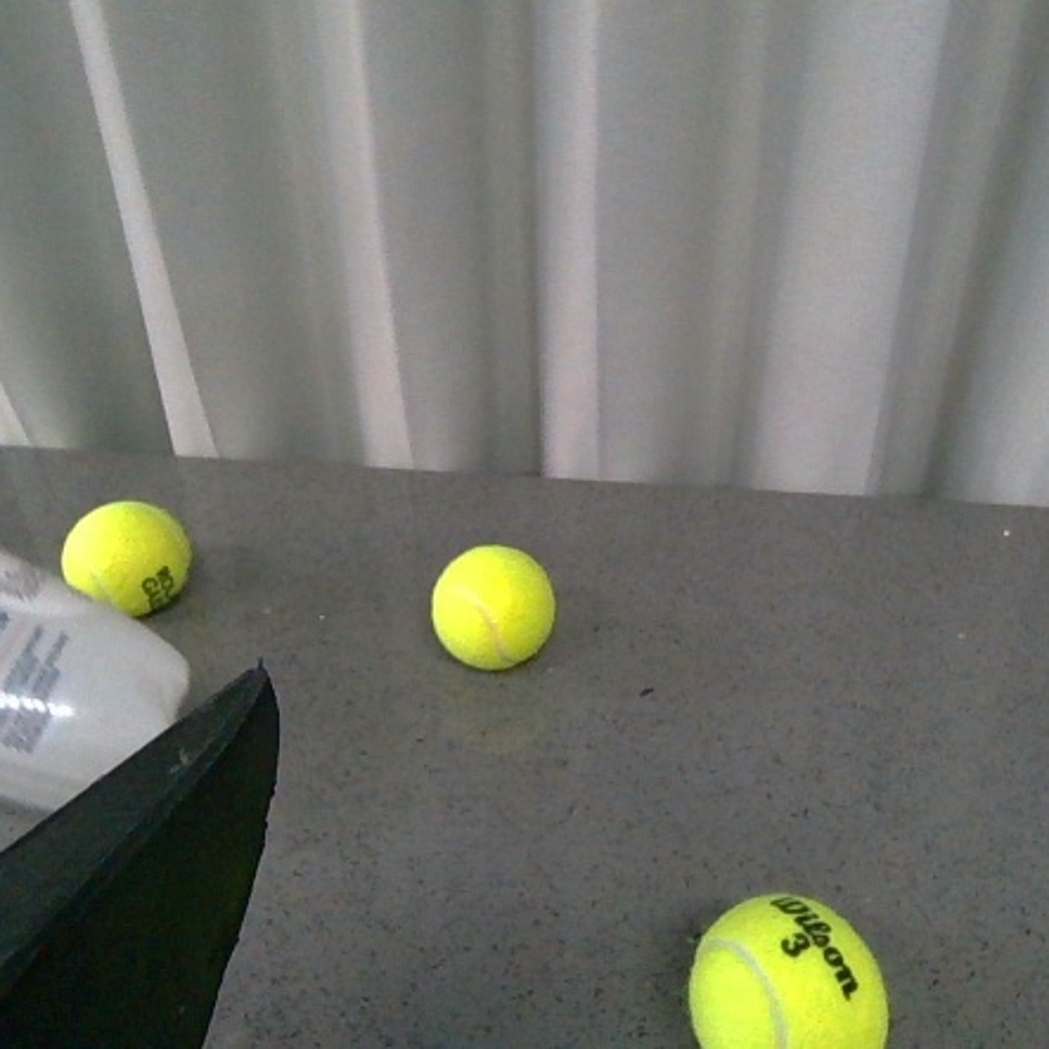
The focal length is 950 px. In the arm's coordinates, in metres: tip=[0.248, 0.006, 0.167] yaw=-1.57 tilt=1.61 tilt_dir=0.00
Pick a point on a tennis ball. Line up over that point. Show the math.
Tennis ball: at (784, 976)
Where the gripper would land: below the image
Gap right in the image ≈ 0.053 m
Gap up in the image ≈ 0.120 m
Image right, in the arm's axes = (cos(yaw), sin(yaw)) = (cos(-1.57), sin(-1.57)) = (0.001, -1.000)
Image up, in the arm's axes = (-sin(yaw), cos(yaw)) = (1.000, 0.001)
Move = gap right × image right + gap up × image up = 0.053 × (0.001, -1.000) + 0.120 × (1.000, 0.001) = (0.120, -0.053) m
Target = tip + move = (0.248, 0.006) + (0.120, -0.053) = (0.368, -0.047) m
Distance to move = √(0.120² + (-0.053)²) = 0.131 m
Lined up already (within 0.02 m)? 0.131 ≥ 0.02, so no
